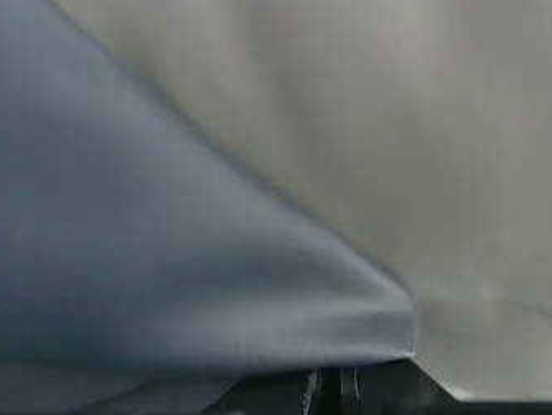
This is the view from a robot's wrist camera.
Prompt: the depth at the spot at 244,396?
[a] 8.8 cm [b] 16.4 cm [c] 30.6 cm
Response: a

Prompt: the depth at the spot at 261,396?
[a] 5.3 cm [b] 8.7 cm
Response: b

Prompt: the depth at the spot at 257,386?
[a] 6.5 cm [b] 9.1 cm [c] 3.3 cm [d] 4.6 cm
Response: b

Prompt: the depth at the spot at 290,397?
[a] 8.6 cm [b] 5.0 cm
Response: a

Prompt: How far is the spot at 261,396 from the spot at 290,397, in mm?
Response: 4 mm.

